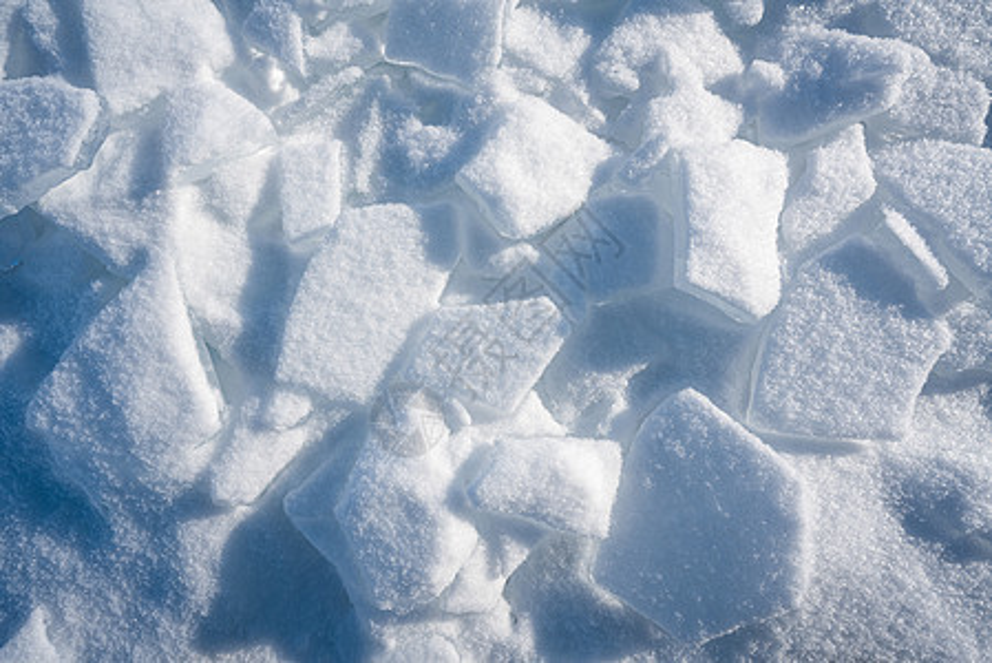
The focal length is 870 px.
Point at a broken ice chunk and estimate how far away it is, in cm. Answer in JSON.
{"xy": [703, 524], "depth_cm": 120.8}
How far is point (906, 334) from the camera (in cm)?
126.5
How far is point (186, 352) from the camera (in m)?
1.247
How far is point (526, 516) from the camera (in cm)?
119.1
